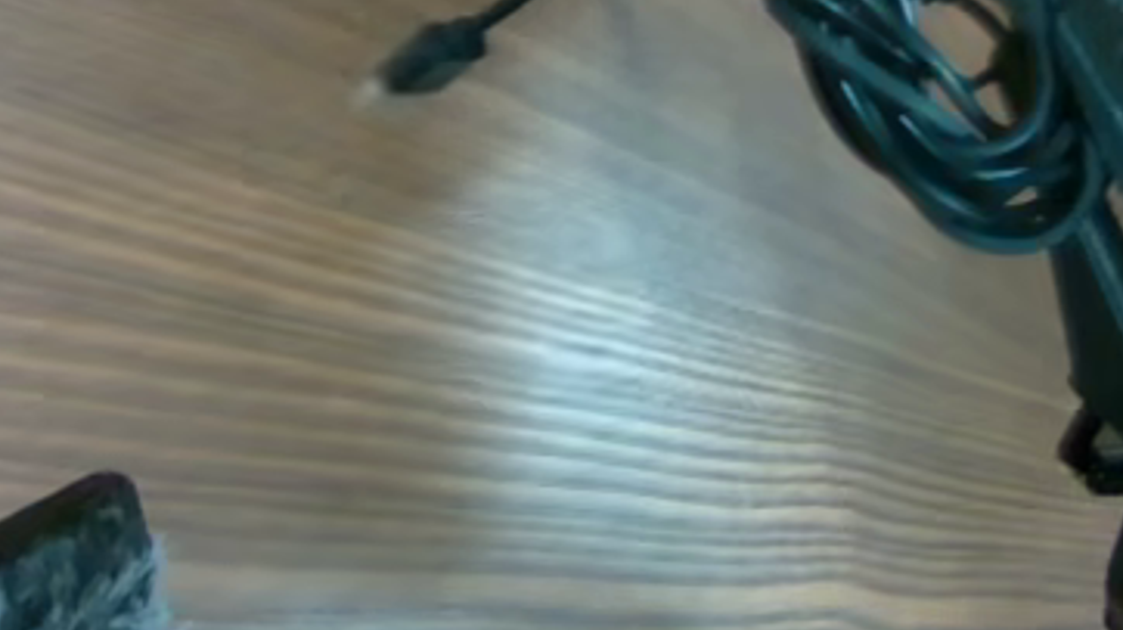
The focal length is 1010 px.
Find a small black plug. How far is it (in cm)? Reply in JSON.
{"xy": [442, 51], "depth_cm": 29.2}
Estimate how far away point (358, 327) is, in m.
0.280
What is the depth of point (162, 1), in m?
0.244
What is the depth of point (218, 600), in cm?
26.0
